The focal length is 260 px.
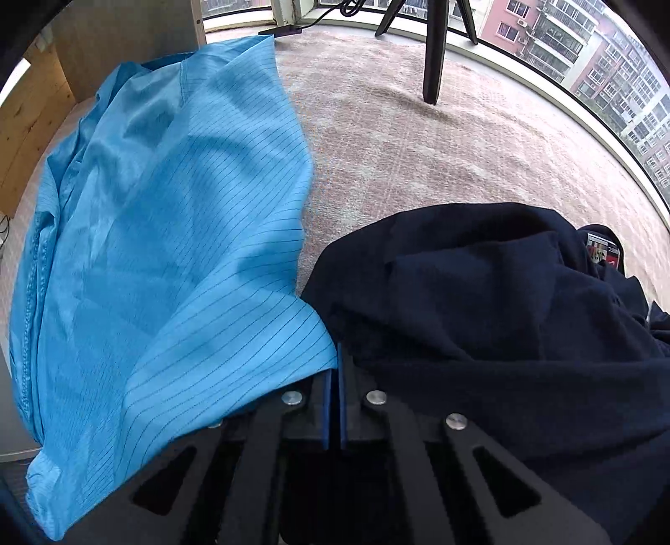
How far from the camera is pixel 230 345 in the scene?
8.2 centimetres

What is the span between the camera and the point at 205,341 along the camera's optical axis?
79 mm

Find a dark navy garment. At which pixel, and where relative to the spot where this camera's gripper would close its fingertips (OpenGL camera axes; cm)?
(481,302), offset (6.0, 2.7, 3.4)

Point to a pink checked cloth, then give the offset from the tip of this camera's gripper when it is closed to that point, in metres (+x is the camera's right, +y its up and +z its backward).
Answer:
[418, 138], offset (0.068, 0.153, -0.053)

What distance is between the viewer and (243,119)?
0.144 m

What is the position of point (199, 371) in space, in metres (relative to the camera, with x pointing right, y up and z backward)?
(-0.045, -0.030, -0.073)

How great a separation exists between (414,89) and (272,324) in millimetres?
254

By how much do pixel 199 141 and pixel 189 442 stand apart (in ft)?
0.561

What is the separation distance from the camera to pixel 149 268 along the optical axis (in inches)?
5.35

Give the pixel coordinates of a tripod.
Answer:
(431, 50)

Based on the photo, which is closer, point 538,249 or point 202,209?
point 538,249

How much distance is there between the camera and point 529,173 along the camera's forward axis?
17.6cm

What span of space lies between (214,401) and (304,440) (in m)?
0.031

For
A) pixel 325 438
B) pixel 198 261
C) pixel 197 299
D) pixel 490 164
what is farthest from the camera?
pixel 490 164

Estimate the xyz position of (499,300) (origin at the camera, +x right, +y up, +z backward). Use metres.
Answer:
(0.068, -0.009, -0.091)

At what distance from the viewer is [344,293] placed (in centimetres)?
12.0

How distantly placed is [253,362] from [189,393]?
0.025 m

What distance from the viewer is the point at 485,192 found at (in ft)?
0.558

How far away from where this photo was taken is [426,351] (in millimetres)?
98

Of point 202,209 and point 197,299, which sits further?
point 202,209
